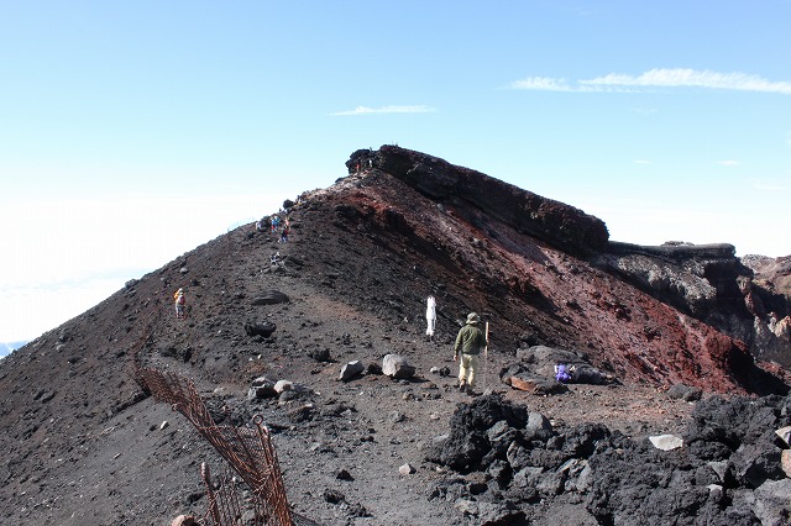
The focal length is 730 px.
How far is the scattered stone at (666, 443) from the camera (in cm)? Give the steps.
Edge pixels: (650, 443), (683, 440)
Actual size ≈ 33.7 cm
Size in the image = √((683 - 650)² + (443 - 440)²) = 33 px
Distance = focal length · actual size / size in the image = 730 · 33.7 / 33 = 745.5 cm
